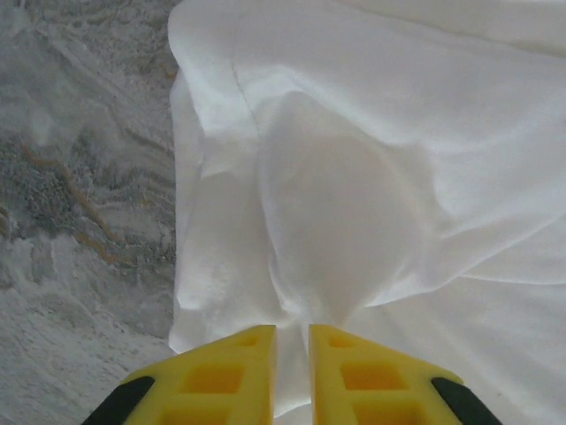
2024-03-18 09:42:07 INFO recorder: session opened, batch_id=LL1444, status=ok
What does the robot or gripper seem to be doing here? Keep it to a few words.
Handling or folding fabric

Tell me which of the surface at (x=543, y=230) and the surface at (x=212, y=367) sits nearer to the lens.
the surface at (x=212, y=367)

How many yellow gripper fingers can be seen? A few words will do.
Two yellow fingers

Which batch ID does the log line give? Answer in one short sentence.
The batch ID is LL1444.

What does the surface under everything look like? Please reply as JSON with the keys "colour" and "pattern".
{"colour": "grey", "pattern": "marbled, with brownish streaks"}

is the camera less than 0.06 m away from the surface at (x=419, y=268)
(Y/N)
N

What's the spatial distance between the surface at (x=365, y=243) and the white cloth at (x=354, y=177)? Round it.
0.03 m

